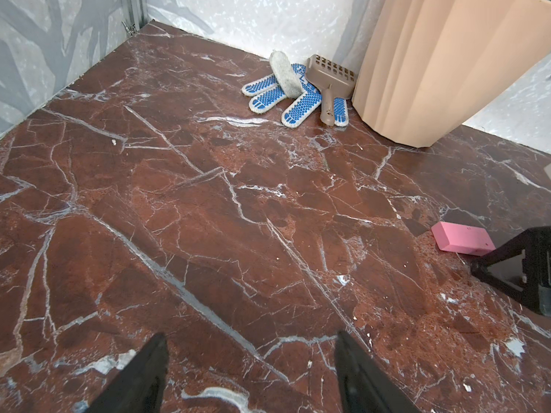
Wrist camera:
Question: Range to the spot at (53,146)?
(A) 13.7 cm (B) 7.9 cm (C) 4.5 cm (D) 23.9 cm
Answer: D

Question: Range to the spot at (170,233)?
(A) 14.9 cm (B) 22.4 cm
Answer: B

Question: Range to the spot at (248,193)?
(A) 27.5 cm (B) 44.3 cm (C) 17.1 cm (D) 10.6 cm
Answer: A

